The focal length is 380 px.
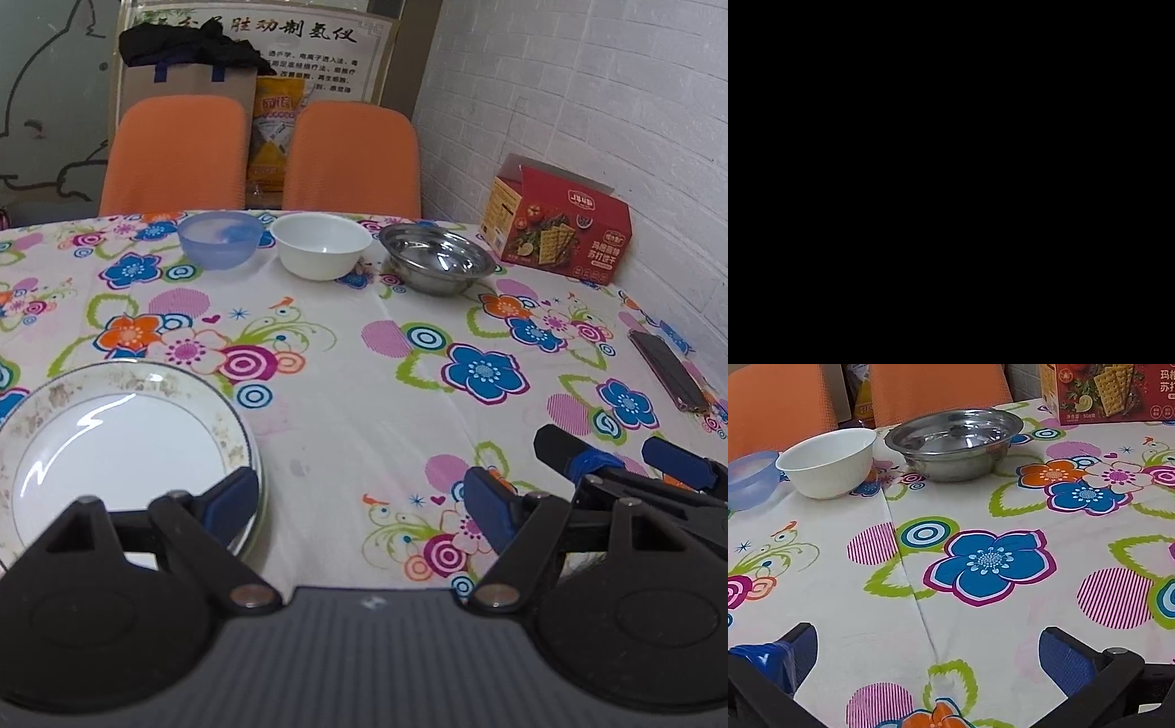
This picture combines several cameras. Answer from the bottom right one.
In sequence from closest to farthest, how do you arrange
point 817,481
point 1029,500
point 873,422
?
point 1029,500, point 817,481, point 873,422

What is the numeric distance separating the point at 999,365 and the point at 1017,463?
712mm

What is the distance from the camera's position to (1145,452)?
39.4cm

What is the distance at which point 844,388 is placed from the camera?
1175 mm

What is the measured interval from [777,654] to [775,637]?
157 mm

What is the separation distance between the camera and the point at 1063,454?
411mm

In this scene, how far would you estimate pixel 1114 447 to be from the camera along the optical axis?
411 millimetres

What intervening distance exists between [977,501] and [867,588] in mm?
137

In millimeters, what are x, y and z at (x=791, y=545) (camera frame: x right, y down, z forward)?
(-147, 0, 331)

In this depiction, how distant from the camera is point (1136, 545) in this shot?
0.264 meters

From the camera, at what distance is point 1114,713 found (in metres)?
0.072

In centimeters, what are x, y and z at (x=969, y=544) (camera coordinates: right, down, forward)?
(1.4, -0.1, 29.5)

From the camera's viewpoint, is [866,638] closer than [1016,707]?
No

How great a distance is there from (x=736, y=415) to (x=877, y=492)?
77.2 centimetres

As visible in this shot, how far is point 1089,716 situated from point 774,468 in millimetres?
430

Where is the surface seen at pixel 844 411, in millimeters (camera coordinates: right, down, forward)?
(-360, -453, 1202)

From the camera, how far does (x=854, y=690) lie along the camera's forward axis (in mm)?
196

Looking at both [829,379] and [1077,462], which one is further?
[829,379]

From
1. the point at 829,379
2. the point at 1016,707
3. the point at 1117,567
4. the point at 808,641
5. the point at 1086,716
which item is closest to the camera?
the point at 1086,716

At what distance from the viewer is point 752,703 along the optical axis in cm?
6.4

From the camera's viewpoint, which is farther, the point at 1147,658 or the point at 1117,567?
the point at 1117,567

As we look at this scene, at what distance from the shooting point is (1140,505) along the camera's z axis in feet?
1.009

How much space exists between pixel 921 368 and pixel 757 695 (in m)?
1.019
